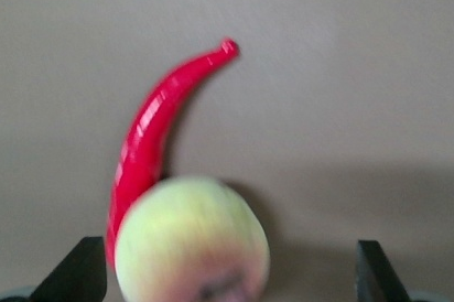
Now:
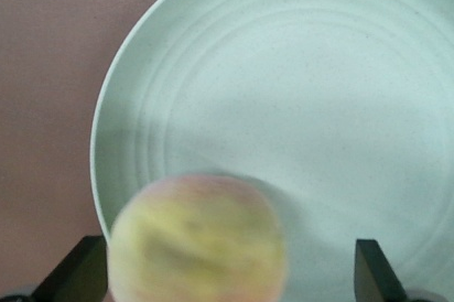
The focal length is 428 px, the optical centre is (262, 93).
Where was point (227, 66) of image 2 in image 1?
out of view
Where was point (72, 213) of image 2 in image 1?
out of view
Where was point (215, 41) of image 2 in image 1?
out of view
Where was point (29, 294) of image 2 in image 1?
on the gripper
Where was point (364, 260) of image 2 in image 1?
on the gripper
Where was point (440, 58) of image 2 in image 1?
out of view
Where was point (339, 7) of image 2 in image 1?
out of view
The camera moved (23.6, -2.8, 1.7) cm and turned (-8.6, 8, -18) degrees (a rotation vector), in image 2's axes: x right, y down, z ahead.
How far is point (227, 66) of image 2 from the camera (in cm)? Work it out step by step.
In image 1: out of view, so can't triangulate
Depth by eye ≈ 23.4 cm
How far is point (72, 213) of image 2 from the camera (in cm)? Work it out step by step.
In image 1: out of view, so can't triangulate
Depth by eye ≈ 25.3 cm
